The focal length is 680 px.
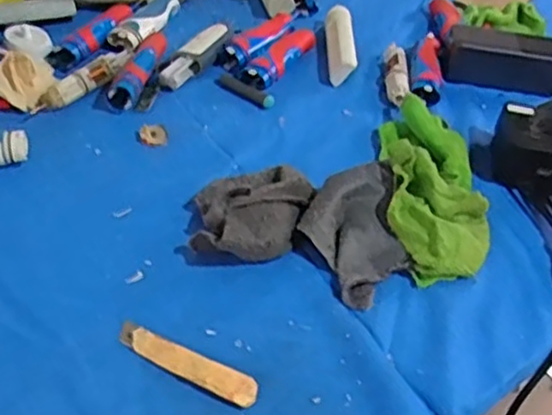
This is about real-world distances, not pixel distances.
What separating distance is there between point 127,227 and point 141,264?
0.045 meters

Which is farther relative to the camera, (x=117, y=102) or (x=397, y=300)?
(x=117, y=102)

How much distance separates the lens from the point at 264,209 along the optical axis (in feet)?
1.806

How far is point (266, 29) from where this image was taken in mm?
811

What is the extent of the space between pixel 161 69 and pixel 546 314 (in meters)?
0.450

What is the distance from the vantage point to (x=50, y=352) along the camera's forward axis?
47.2 cm

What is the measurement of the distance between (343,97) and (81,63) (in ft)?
0.910

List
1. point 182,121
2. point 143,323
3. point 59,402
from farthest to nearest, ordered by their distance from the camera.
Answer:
1. point 182,121
2. point 143,323
3. point 59,402

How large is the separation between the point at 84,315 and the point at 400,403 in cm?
23.3

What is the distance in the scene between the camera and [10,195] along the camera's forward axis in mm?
584

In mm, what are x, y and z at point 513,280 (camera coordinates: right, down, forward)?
(195, 60, 556)

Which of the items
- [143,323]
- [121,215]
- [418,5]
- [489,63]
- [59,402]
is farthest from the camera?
[418,5]

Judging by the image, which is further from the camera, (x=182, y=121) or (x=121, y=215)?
(x=182, y=121)

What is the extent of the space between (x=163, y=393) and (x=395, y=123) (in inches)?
14.75

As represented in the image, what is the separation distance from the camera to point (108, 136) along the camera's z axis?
0.652 metres

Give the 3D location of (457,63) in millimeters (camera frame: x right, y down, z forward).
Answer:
(206, -163, 775)

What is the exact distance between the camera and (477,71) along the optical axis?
773mm

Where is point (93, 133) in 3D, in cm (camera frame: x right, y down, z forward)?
(-17.2, -7.0, 65.3)

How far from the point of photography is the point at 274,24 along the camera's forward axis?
81.6 centimetres

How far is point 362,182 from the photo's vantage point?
590 millimetres

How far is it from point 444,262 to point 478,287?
0.038 metres

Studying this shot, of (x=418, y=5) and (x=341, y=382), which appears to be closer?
(x=341, y=382)

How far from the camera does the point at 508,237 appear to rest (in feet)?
1.953
